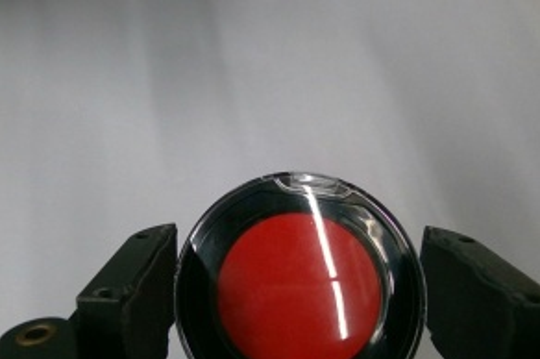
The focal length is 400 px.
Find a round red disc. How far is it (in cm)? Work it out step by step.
Location: (298, 278)
Endpoints: (219, 295), (380, 295)
Span in pixels = 380 - 219 = 161 px
True span ≈ 3.4 cm
Distance = focal length · true span / span in pixels = 400 · 3.4 / 161 = 8.4 cm
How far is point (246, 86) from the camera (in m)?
0.206
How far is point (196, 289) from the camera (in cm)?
8.5
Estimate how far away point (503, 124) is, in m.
0.183
